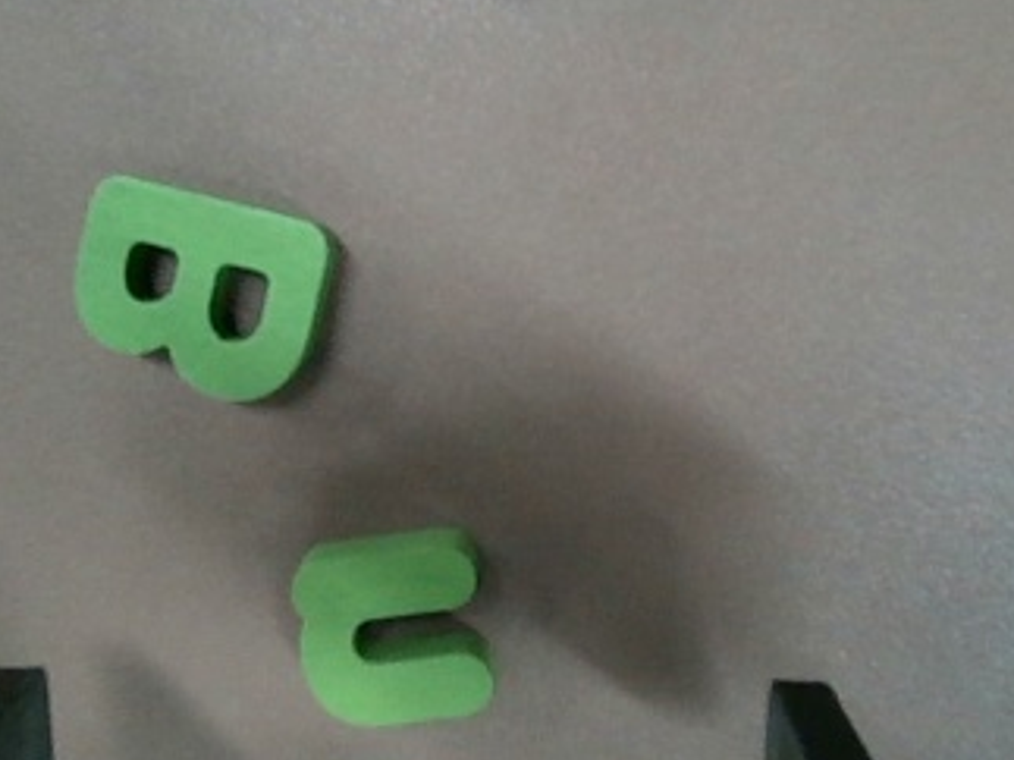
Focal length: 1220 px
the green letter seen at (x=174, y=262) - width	2 cm
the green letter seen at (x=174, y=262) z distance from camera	16 cm
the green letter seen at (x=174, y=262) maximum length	3 cm
